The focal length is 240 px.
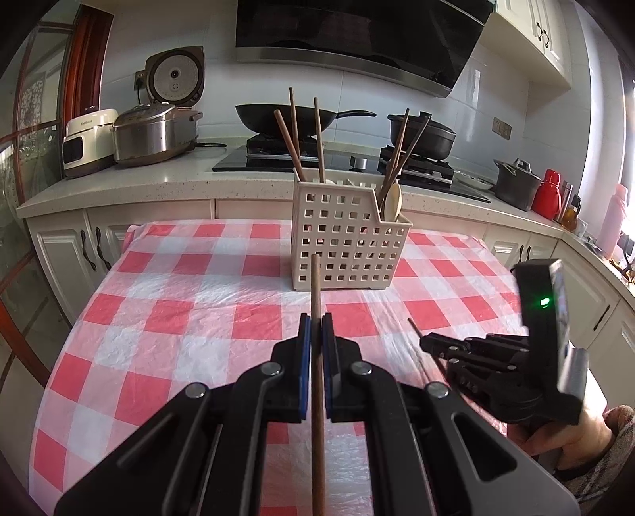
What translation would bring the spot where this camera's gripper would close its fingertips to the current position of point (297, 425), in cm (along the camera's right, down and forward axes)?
(-1.6, 10.5, 4.4)

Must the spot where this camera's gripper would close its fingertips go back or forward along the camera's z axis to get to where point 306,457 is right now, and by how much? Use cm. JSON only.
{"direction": "forward", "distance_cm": 2.0}

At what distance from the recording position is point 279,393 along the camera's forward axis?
6.9cm

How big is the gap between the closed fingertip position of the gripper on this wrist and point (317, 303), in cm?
1.5

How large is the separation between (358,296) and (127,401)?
309 mm

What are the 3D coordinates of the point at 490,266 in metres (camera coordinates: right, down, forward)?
(0.397, 0.011, 0.459)

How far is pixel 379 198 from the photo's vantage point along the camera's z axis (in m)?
0.337

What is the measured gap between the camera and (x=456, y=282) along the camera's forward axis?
387 mm

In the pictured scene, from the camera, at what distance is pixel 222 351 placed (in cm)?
22.9

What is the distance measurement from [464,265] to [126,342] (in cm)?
58.0

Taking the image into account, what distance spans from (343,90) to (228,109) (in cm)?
48.4

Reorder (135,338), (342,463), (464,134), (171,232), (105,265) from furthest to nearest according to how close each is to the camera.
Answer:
(464,134)
(105,265)
(171,232)
(135,338)
(342,463)

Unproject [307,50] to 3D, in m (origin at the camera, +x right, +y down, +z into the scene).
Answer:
(-0.032, -0.765, 0.646)

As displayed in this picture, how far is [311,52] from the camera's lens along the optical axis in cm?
65.7

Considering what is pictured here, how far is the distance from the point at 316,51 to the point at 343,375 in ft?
3.244

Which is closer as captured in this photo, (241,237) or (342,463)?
(342,463)

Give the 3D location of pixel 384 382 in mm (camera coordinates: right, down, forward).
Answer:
(22, 38, 69)

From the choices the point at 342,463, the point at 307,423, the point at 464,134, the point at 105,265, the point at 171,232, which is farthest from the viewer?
the point at 464,134

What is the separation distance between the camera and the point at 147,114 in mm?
472

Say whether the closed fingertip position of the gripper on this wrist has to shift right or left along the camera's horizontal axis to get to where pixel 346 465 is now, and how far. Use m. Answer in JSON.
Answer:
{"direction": "right", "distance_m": 0.024}

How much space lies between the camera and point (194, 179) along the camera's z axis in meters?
0.426

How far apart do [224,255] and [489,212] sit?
0.664 metres

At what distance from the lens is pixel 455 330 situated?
0.287m

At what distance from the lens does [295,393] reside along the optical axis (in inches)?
2.68

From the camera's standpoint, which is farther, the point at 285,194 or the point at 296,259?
the point at 285,194

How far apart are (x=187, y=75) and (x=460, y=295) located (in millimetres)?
1074
